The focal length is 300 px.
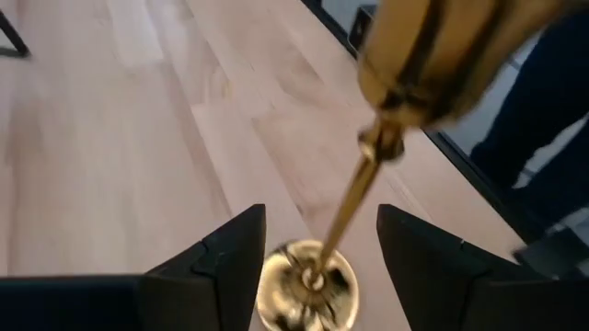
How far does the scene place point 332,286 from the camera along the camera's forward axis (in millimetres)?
191

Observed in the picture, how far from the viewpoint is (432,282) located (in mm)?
71

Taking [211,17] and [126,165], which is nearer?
[126,165]

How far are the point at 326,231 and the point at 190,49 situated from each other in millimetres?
257

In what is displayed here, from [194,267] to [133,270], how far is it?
16.1cm

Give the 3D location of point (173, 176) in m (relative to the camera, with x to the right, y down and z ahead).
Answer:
(-0.098, 0.006, 0.236)

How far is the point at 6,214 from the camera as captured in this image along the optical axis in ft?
0.67

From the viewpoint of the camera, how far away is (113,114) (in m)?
0.27

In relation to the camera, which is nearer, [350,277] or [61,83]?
[350,277]

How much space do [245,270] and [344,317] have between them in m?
0.13

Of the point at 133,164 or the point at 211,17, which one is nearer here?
the point at 133,164

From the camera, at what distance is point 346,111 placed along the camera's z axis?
0.30m

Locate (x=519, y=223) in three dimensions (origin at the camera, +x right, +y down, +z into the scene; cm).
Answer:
(18.3, 4.6, 24.2)

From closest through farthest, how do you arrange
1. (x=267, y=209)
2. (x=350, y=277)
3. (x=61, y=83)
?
(x=350, y=277), (x=267, y=209), (x=61, y=83)

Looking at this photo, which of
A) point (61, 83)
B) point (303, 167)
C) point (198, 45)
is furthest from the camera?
point (198, 45)

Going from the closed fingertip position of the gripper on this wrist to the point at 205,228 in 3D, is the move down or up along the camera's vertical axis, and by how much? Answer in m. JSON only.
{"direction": "down", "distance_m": 0.024}

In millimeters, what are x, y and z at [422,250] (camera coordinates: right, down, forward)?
(32, 21, 74)

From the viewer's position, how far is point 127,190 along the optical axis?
0.22m

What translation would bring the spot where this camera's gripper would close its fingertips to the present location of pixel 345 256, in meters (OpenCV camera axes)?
(0.025, 0.044, 0.103)

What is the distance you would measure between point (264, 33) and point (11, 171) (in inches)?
11.15

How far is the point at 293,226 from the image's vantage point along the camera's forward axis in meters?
0.22

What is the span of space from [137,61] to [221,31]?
0.10m

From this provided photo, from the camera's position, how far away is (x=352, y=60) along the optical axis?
0.35 m

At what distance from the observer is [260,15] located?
1.288ft

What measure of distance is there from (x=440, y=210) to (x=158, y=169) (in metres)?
0.23

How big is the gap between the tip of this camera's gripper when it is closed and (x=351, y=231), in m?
0.12

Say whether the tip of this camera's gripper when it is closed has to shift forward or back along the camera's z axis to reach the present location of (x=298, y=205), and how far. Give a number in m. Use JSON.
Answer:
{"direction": "forward", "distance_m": 0.123}
